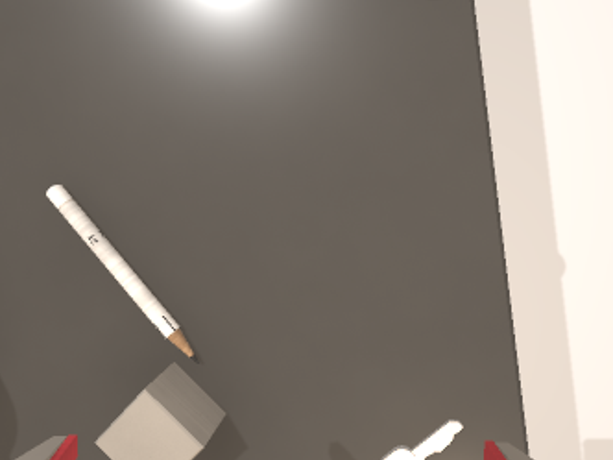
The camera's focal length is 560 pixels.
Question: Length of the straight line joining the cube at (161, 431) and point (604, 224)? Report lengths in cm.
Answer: 82.5

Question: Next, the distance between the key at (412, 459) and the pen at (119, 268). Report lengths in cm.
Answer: 16.6

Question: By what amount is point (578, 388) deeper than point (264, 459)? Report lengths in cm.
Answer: 62.8

